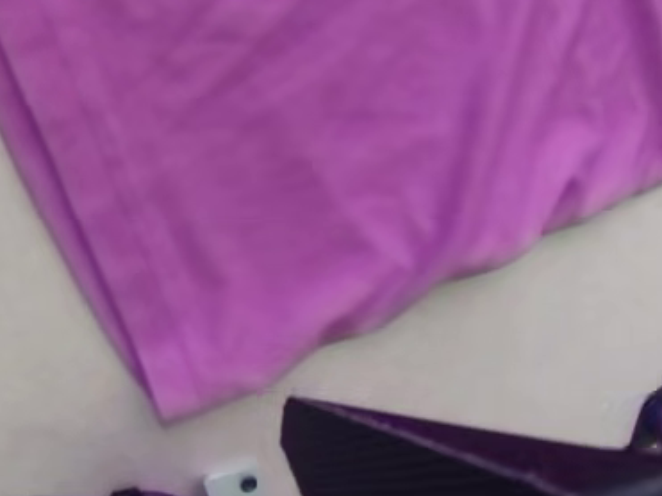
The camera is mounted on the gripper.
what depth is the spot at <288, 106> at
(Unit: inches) About 7.9 inches
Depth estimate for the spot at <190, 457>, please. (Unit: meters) About 0.232 meters
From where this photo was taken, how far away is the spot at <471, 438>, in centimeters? About 7.6 centimeters
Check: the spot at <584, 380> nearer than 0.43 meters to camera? Yes
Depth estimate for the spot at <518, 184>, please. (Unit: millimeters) About 257 millimeters
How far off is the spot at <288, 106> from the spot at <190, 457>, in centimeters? About 14.0 centimeters
